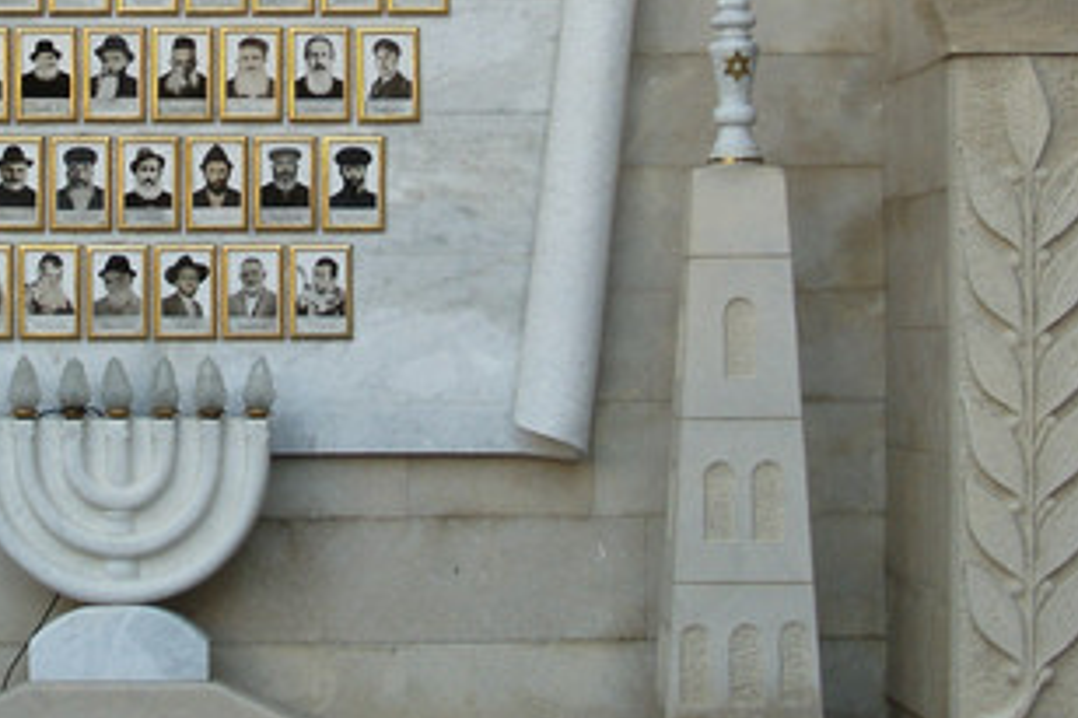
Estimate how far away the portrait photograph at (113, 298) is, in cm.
1071.1
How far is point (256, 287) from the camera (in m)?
10.680
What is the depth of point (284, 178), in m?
10.719
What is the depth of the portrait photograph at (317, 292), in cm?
1066.4
